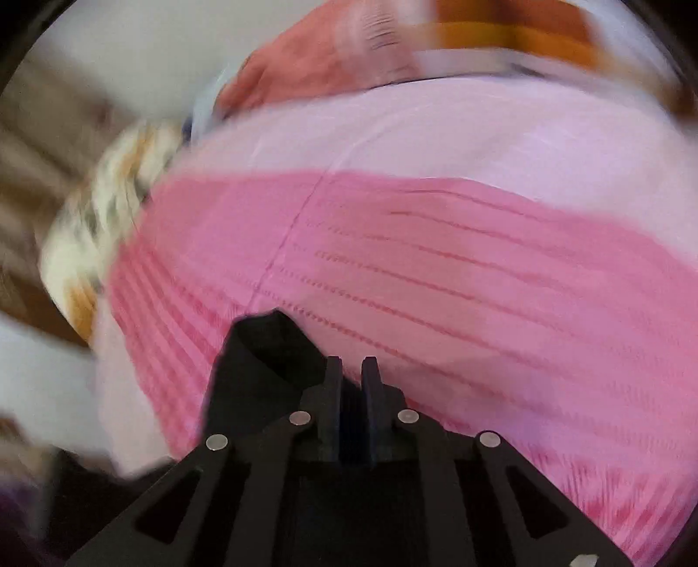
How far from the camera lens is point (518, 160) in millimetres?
133

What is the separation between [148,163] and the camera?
443 millimetres

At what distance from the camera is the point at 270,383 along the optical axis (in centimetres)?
14.3

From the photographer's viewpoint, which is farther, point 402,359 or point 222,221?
point 222,221

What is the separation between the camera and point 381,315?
0.145 m

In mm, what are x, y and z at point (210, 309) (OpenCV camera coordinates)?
(-126, 13, 227)

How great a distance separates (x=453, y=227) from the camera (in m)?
0.142

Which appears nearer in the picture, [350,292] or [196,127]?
[350,292]

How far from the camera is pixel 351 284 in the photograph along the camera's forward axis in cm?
16.1

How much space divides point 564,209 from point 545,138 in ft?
0.212

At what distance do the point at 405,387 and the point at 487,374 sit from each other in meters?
0.040

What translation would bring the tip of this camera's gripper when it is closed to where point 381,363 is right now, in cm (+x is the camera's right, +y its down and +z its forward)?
(1.7, -0.1, 0.7)

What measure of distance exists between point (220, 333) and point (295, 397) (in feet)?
0.362

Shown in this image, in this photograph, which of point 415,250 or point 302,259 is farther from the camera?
point 302,259

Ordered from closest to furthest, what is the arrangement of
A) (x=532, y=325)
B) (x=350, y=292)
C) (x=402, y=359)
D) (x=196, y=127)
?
(x=532, y=325), (x=402, y=359), (x=350, y=292), (x=196, y=127)

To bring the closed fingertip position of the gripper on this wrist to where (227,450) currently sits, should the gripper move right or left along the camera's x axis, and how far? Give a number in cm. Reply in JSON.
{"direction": "left", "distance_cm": 3.5}

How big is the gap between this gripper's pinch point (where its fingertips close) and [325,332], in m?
0.035

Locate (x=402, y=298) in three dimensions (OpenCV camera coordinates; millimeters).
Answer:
(30, 2, 143)

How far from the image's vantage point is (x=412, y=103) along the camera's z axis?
19.8 cm

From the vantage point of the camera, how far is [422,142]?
6.92 inches

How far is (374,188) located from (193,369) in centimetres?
22.0

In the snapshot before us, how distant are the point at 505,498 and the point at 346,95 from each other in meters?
0.354

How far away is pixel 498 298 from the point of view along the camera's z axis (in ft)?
0.386

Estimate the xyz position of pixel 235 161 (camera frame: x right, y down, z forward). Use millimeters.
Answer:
(-154, -187, 319)

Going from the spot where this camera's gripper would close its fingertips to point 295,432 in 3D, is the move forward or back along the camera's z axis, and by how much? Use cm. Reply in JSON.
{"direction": "back", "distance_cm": 5.9}

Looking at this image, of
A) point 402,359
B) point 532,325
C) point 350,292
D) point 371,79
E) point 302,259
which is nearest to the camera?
point 532,325

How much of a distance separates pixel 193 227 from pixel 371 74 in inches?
11.25
